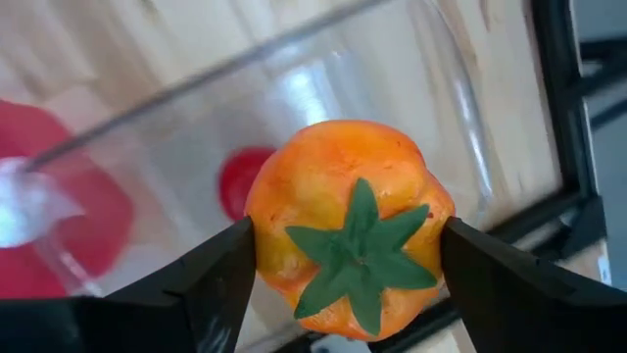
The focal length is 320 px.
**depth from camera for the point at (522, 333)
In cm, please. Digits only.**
6.7

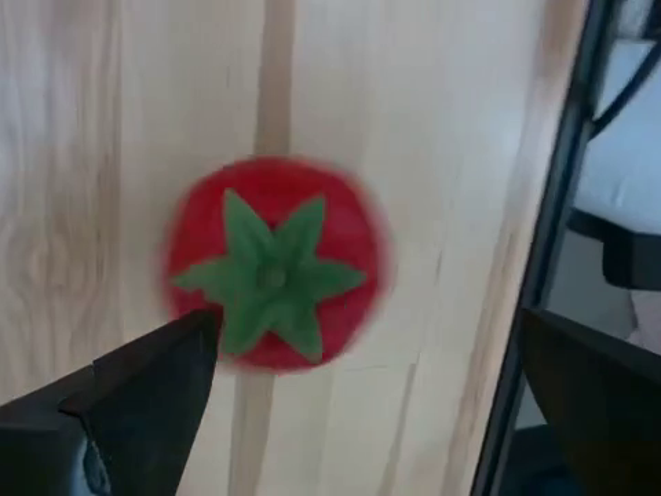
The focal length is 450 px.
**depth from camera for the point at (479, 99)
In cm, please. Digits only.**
19.1

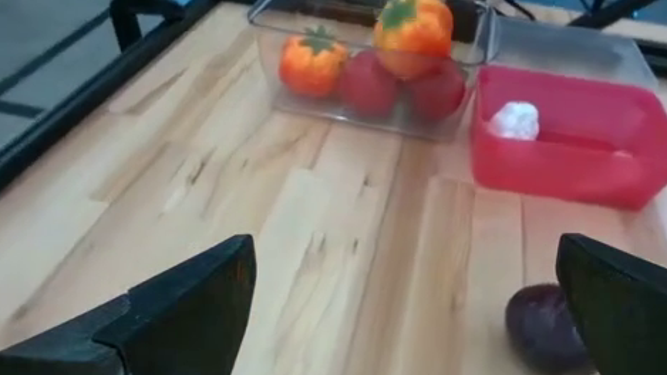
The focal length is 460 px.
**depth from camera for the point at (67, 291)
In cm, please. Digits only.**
34.6

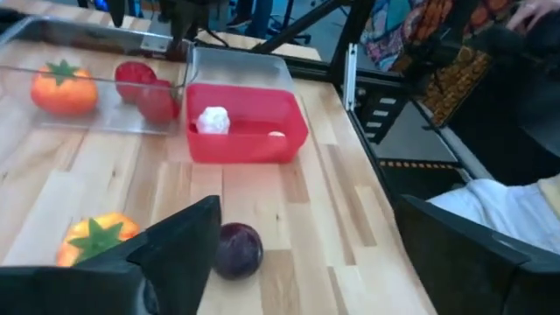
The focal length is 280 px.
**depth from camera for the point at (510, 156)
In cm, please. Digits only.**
184.9

